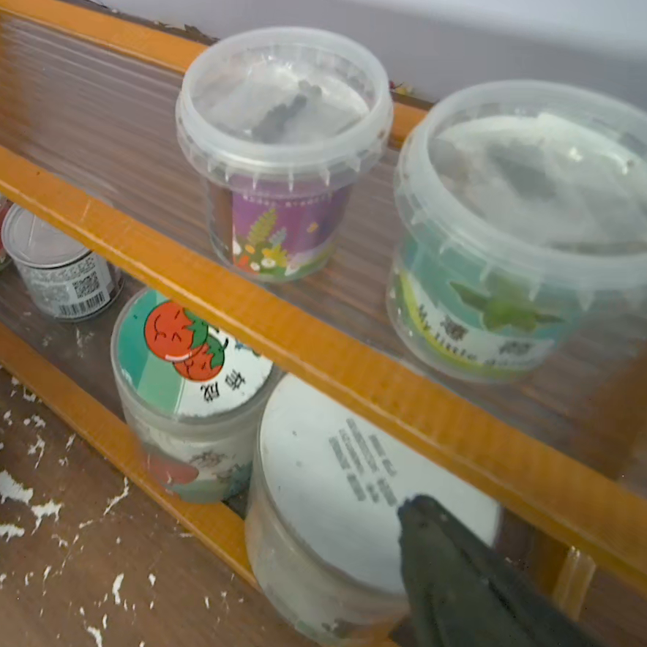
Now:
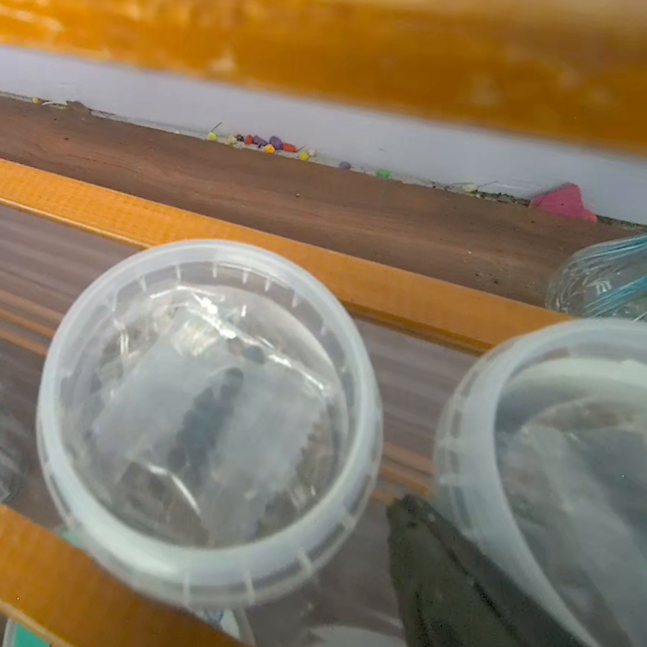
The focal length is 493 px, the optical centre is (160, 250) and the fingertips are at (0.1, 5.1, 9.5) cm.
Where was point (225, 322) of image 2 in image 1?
[299, 75]
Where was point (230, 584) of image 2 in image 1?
[281, 169]
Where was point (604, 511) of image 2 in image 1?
[500, 178]
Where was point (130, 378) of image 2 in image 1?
[236, 93]
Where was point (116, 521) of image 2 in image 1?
[220, 133]
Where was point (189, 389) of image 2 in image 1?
[273, 101]
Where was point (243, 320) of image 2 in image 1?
[310, 75]
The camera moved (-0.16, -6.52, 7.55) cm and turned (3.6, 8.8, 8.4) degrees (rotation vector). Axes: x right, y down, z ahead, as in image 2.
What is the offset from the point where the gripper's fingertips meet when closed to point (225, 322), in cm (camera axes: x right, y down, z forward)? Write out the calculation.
Match in image 1: (299, 75)
Lens distortion: small, but non-square pixels can throw off triangulation
Estimated depth ≈ 10.8 cm
Right of the camera = (x - centre x) × depth / focal length = (225 - 160) × 10.8 / 493 = 1.4 cm
Down from the camera = (y - centre y) × depth / focal length = (322 - 250) × 10.8 / 493 = 1.6 cm
Offset = (right, down, depth) - fingertips = (1.4, 1.6, 10.8) - (0.1, 5.1, 9.5) = (1.3, -3.5, 1.3) cm
Would closing now pinch that exact spot? no
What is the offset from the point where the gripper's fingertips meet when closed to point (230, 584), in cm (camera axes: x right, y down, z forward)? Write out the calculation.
Match in image 1: (281, 169)
Lens distortion: small, but non-square pixels can throw off triangulation
Estimated depth ≈ 7.8 cm
Right of the camera ≈ 1.1 cm
Down from the camera ≈ 5.0 cm
Offset = (right, down, depth) - fingertips = (1.1, 5.0, 7.8) - (0.1, 5.1, 9.5) = (1.0, -0.1, -1.7) cm
Would closing now pinch that exact spot? yes
